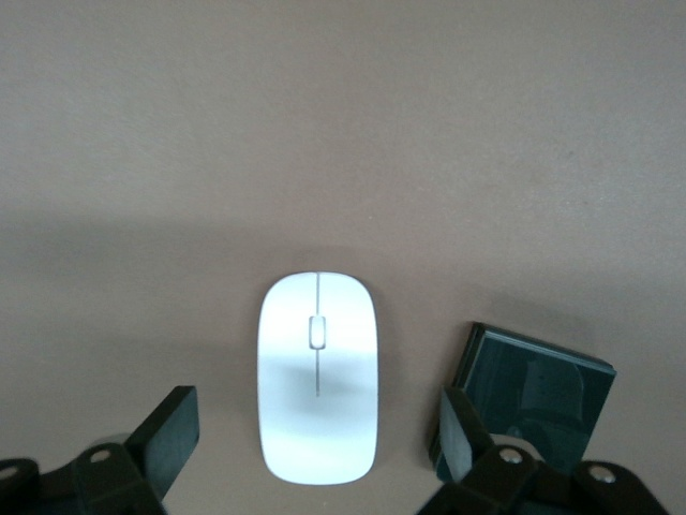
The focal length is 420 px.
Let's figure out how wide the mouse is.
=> 5.5 cm
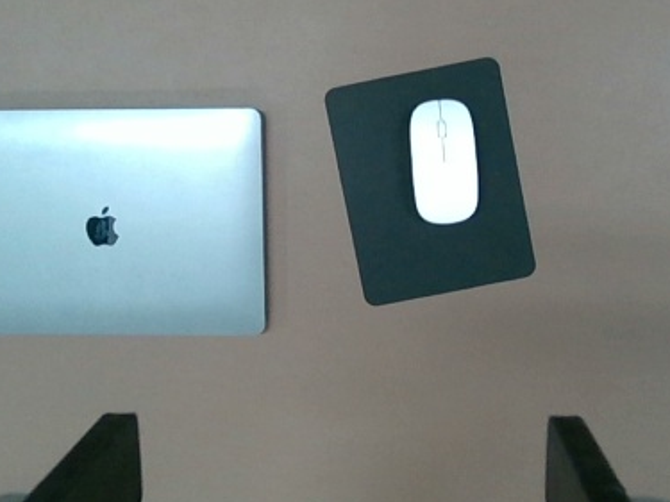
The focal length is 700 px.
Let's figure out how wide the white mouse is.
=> 5.9 cm
